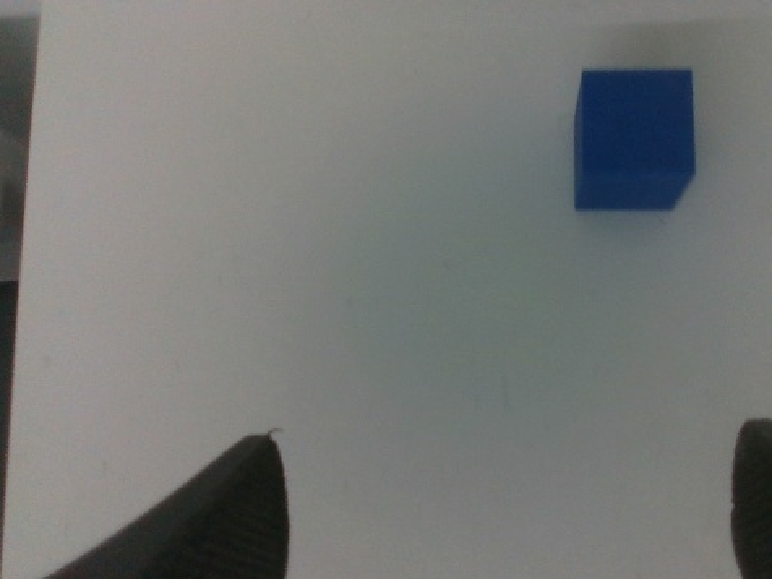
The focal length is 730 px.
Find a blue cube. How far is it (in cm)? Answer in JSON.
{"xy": [636, 135], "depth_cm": 32.3}
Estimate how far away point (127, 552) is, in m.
0.082
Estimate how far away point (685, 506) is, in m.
0.340
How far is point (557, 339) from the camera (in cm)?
35.9
